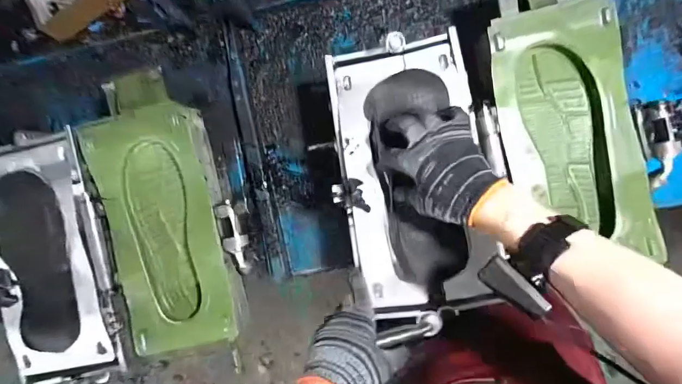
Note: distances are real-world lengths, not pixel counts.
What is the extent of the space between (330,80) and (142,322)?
1.588ft

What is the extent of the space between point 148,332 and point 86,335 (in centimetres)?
11.1

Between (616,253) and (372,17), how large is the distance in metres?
0.572

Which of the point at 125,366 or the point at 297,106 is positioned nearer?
the point at 125,366

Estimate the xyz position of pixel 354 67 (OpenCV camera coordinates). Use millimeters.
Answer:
(20, -186, 583)

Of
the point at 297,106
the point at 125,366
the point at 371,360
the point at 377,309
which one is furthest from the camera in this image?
the point at 297,106

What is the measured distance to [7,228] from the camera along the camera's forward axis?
0.643 metres

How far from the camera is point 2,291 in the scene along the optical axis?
62.3 cm

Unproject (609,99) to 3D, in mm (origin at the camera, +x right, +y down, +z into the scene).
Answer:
(365, -126, 531)

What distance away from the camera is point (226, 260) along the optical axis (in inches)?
23.98

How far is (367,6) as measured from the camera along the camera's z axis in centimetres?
73.1

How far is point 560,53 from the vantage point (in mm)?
533

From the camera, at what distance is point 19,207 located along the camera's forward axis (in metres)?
0.650

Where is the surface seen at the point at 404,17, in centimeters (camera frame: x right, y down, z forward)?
(11.9, -32.4, 72.4)

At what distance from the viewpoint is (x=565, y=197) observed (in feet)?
1.864

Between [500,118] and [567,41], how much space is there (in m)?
0.128

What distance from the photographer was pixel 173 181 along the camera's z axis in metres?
0.618

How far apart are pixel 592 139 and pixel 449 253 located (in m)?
0.263

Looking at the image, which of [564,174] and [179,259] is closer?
[564,174]

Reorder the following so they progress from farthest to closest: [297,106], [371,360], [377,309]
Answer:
[297,106] → [377,309] → [371,360]

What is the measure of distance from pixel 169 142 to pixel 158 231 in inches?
5.95

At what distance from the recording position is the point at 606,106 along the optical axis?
1.749 feet
